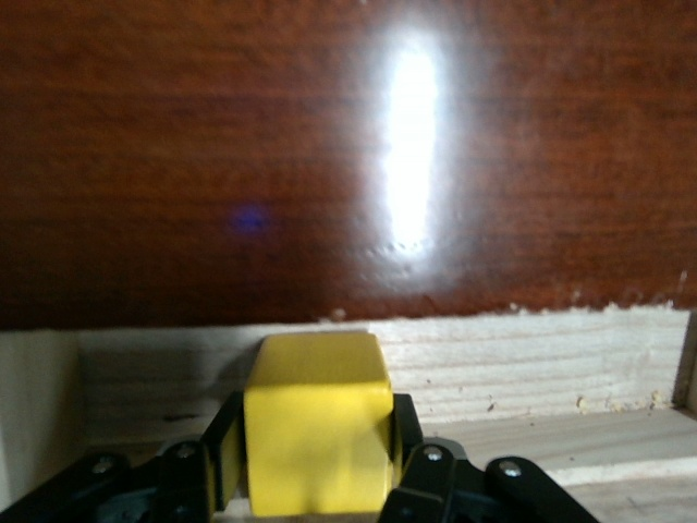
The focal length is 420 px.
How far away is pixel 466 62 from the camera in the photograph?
0.09 meters

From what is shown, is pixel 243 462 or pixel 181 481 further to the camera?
pixel 243 462

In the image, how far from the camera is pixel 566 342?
207mm

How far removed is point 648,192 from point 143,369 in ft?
0.61

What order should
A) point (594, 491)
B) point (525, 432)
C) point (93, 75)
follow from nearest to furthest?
1. point (93, 75)
2. point (594, 491)
3. point (525, 432)

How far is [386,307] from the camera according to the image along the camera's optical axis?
0.09m

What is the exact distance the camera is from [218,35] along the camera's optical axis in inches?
3.16

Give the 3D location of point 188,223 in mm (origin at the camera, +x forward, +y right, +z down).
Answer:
(85, -33, -8)

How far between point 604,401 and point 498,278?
16.9 cm

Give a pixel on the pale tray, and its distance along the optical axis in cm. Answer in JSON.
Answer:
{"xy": [523, 375], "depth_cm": 20.6}

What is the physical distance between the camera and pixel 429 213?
0.09 m

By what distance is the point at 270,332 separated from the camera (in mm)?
183

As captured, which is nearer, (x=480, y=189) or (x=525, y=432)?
(x=480, y=189)

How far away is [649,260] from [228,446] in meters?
0.13

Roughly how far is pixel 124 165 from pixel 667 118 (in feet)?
0.40

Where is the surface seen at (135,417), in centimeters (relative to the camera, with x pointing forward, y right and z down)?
(17.9, -9.2, 6.6)

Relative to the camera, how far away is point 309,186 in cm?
8.8

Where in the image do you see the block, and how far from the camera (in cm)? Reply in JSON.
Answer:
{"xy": [318, 430], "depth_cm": 13.9}

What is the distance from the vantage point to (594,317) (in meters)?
0.21
